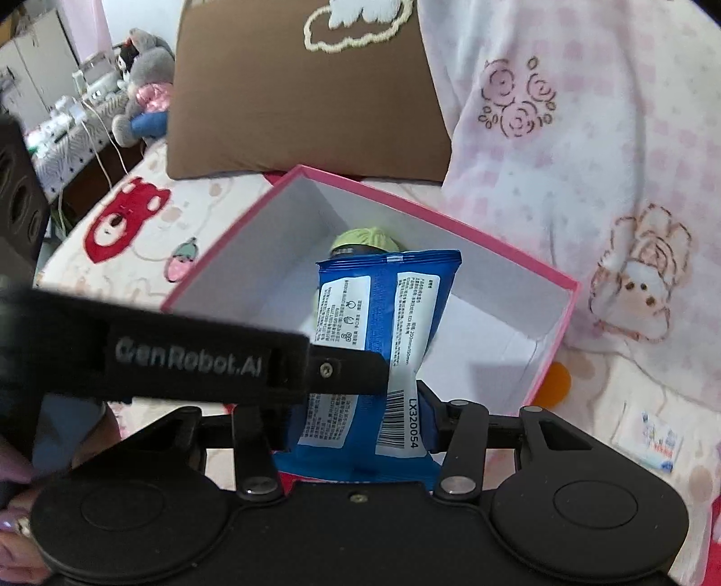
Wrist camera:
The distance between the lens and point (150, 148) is 87.2 centimetres.
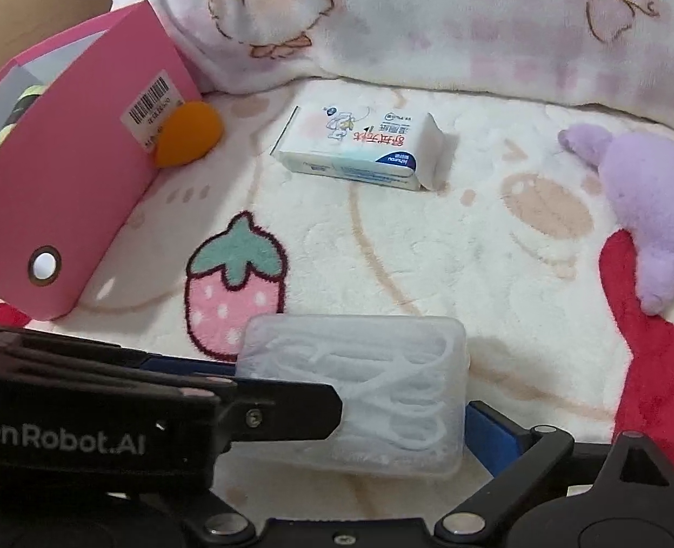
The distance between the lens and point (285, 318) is 14.7 centimetres.
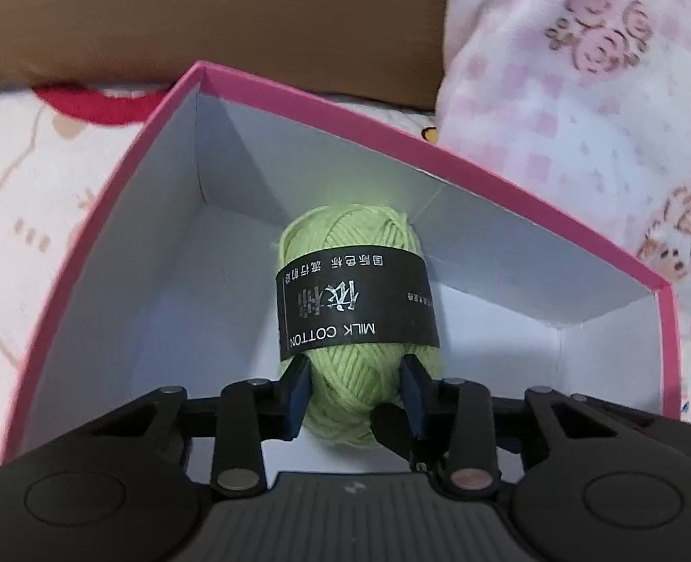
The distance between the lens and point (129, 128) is 25.1 centimetres.
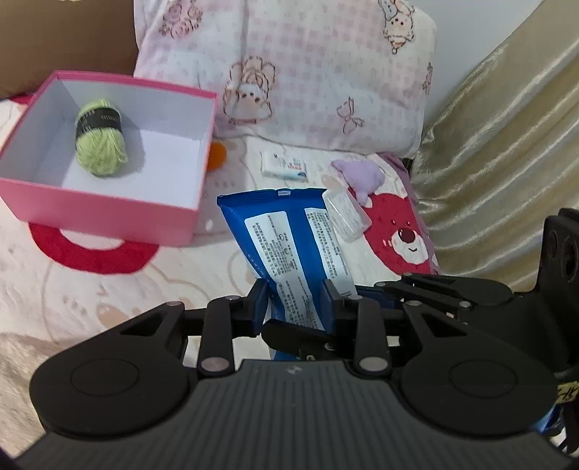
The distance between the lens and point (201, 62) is 36.7 centimetres.
